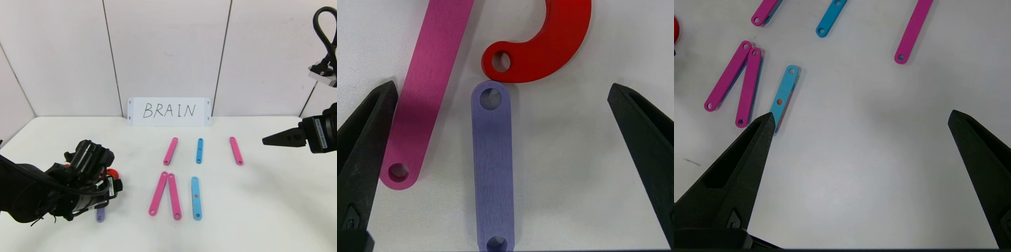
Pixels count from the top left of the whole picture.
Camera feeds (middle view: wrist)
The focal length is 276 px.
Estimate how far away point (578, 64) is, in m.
0.135
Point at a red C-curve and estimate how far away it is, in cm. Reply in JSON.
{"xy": [555, 25], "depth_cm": 12.5}
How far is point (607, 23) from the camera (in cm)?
13.5
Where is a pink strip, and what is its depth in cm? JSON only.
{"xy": [435, 59], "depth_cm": 12.0}
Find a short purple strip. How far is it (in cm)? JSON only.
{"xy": [492, 165], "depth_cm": 12.9}
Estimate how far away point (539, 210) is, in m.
0.141
